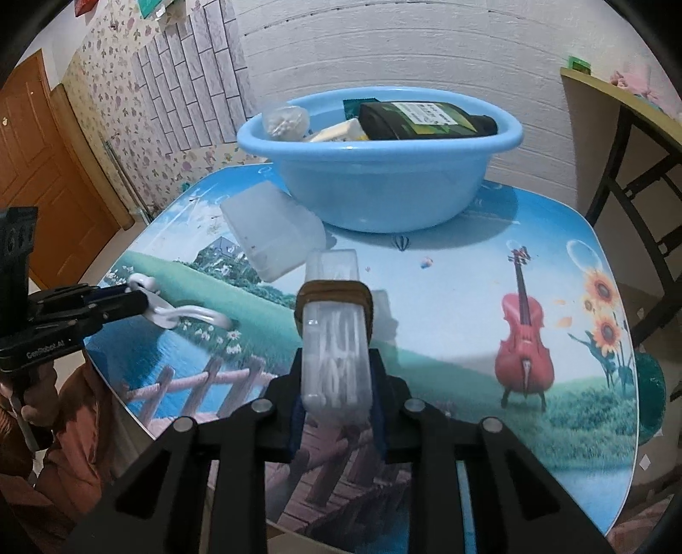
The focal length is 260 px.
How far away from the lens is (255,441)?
0.06m

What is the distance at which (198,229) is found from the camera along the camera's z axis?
272mm

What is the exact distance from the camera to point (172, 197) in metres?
1.23

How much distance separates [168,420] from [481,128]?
0.31 metres

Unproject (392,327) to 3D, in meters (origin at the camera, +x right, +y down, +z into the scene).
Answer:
(0.033, 0.025, 0.159)

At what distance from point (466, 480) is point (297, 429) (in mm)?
88

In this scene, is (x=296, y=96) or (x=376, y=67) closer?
(x=376, y=67)

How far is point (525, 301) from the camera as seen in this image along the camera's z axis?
154mm

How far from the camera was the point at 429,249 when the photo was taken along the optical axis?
19.9cm

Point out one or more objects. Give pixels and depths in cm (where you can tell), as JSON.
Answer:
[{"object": "dark bottle", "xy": [426, 119], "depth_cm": 15.0}, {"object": "clear cotton-swab box", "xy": [335, 341]}]

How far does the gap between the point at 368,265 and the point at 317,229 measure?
47 mm

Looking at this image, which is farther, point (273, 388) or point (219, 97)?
point (219, 97)

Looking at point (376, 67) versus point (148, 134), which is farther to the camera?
point (148, 134)

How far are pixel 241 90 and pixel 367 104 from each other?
79.8 centimetres

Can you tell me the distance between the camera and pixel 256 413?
0.239ft

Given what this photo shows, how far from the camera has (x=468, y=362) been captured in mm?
136

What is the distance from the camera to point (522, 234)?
19.8 cm

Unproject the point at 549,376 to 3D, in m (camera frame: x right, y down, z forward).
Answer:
(0.132, 0.056, 0.117)
